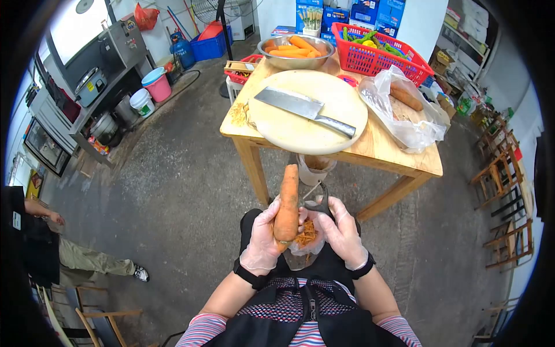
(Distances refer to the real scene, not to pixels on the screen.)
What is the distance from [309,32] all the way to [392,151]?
0.706 metres

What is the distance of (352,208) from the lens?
1.197 m

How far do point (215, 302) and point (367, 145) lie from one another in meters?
0.556

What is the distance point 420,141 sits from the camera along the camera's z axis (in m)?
0.396

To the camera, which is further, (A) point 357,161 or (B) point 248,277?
(A) point 357,161

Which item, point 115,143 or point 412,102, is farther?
point 115,143

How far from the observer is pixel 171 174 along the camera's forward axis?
1229 millimetres

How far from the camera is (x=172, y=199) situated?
1.132m

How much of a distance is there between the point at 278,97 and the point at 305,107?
0.094 meters

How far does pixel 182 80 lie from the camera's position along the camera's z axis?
5.807ft

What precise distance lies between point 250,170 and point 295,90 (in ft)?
1.221

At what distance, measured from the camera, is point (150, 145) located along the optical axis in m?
1.298

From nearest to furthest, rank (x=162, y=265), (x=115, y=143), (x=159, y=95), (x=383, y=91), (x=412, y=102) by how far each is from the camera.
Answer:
(x=383, y=91) < (x=412, y=102) < (x=162, y=265) < (x=115, y=143) < (x=159, y=95)

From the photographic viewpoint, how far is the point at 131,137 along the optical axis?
52.89 inches

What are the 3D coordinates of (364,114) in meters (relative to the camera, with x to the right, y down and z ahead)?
(0.259, -0.187, 0.465)

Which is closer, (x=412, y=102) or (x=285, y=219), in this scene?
(x=285, y=219)

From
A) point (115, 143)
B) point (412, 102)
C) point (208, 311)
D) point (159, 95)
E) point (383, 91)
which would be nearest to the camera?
point (208, 311)

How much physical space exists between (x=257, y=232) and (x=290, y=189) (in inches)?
4.17

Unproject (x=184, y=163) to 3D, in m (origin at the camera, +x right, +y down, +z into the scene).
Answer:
(-0.742, -0.108, 1.277)

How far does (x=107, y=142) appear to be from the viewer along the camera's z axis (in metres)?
1.061

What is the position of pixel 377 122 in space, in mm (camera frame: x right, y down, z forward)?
(336, -183, 510)

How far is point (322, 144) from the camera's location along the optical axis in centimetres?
43.8

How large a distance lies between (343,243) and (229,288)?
233 millimetres
